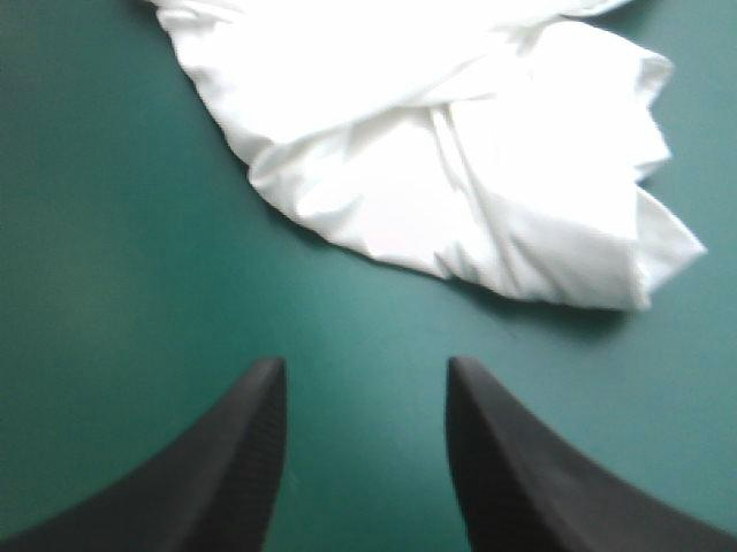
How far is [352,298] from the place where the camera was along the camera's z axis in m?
0.30

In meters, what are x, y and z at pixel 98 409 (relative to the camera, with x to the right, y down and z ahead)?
(-0.135, 0.083, 0.294)

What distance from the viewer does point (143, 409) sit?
11.45 inches

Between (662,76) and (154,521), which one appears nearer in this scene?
(154,521)

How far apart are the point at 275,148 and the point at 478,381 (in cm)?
24.6

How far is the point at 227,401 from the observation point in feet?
0.31

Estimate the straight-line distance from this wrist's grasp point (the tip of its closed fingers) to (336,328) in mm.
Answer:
176

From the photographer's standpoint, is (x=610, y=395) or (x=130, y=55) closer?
(x=610, y=395)

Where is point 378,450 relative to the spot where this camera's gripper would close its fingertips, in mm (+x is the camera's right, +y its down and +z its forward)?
(5, 64, 149)

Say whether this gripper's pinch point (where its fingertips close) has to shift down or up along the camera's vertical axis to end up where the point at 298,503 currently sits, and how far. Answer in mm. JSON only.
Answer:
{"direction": "down", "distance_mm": 86}

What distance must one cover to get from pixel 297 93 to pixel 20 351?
0.21m

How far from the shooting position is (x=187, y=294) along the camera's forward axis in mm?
313

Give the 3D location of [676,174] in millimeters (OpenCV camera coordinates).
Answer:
(166, -39, 305)

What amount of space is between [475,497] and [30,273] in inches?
12.41

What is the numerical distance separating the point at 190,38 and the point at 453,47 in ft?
0.55

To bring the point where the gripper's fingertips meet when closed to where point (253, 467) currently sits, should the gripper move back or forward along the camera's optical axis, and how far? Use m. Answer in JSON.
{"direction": "back", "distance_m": 0.027}

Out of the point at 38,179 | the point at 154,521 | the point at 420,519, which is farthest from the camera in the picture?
the point at 38,179

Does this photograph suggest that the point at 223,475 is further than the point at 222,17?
No

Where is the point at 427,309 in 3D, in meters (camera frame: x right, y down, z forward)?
(0.033, 0.032, 0.292)

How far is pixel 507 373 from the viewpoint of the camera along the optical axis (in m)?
0.28

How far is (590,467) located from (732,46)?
345 mm

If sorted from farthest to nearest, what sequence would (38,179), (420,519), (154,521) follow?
(38,179), (420,519), (154,521)

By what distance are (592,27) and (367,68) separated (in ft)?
0.42

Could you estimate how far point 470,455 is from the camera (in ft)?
0.32

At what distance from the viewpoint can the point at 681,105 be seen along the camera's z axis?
1.052 ft

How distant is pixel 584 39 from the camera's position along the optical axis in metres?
0.32

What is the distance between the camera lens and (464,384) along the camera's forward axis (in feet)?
0.34
